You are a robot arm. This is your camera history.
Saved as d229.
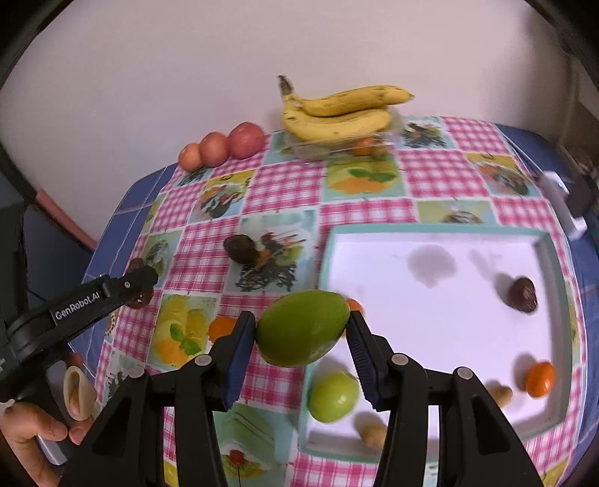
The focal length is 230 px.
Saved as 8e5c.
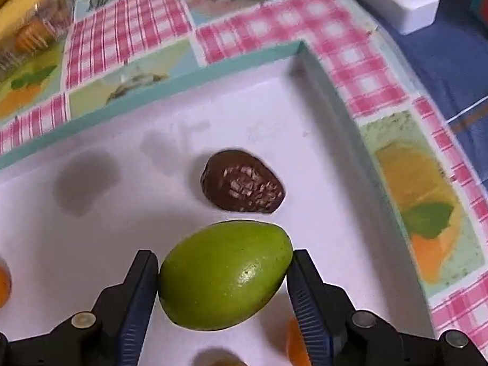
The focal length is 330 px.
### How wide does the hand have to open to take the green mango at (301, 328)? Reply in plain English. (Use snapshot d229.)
To fit around the green mango at (301, 328), the fingers should spread 49 millimeters.

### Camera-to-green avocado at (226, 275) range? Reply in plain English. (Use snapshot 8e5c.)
The camera is separated from the green avocado at (226, 275) by 98 millimeters.

